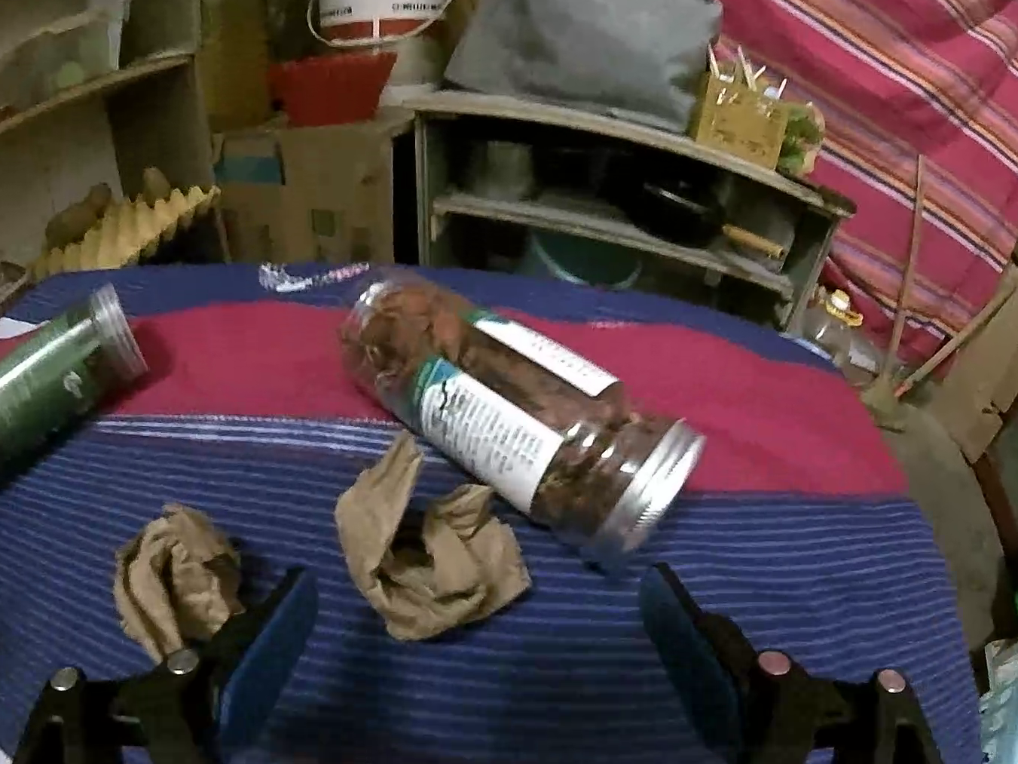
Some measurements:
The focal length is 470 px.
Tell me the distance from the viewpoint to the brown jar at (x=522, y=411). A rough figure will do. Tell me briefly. Relative to the camera, the brown jar at (x=522, y=411) sits at a depth of 0.14 m.
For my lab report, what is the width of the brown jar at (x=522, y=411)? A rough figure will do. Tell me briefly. The width across the brown jar at (x=522, y=411) works out to 0.05 m.
